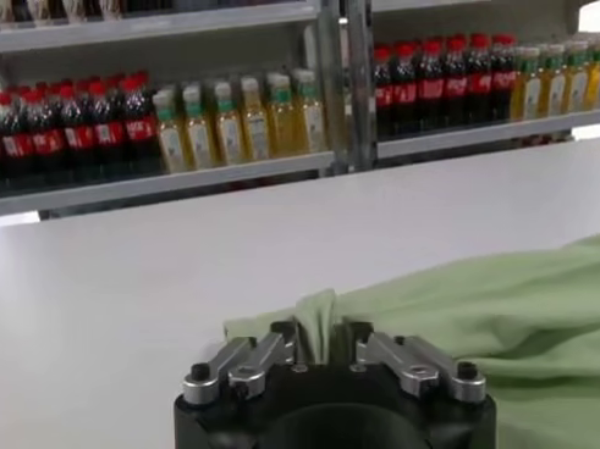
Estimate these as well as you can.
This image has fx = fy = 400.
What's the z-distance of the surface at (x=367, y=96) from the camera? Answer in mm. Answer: I'd estimate 918 mm.
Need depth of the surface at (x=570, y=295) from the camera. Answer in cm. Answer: Close to 28.2 cm.
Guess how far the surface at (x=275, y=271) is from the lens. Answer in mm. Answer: About 360 mm from the camera.
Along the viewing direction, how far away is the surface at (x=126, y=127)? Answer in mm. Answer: Around 981 mm.
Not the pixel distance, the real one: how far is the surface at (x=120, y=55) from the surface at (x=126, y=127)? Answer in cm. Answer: The distance is about 36.1 cm.
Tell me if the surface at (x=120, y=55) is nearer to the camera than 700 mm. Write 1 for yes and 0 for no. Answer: 0
